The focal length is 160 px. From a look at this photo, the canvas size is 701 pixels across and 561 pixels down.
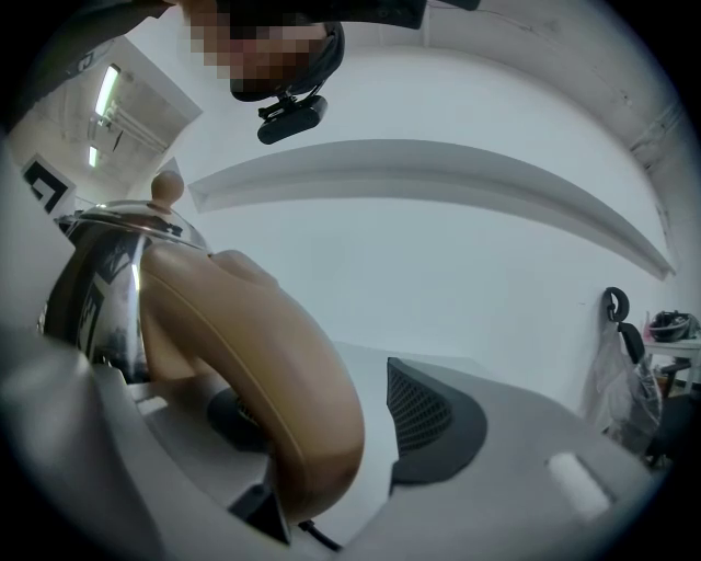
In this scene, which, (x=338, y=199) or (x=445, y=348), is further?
(x=338, y=199)

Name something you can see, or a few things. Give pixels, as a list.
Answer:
- fat tan handle (252, 362)

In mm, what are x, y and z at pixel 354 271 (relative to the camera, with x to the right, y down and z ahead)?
(24, -24, 627)

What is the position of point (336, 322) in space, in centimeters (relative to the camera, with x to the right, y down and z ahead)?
(-4.3, 17.4, 61.9)

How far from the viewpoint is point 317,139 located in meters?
0.539

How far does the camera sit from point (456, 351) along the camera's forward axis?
0.518m

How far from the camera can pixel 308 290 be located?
65.5cm

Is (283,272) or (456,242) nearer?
(456,242)

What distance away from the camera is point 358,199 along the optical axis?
65.0cm

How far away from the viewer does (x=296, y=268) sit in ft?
2.217

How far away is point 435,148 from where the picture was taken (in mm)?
472

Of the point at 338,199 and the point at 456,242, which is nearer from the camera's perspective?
the point at 456,242

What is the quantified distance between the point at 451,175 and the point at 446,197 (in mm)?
120

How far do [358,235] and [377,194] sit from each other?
19.4 centimetres

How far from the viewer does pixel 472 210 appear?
0.549 m

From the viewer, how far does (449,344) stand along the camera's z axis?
526mm

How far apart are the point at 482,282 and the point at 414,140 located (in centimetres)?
57.6

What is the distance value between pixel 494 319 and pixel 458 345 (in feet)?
0.583
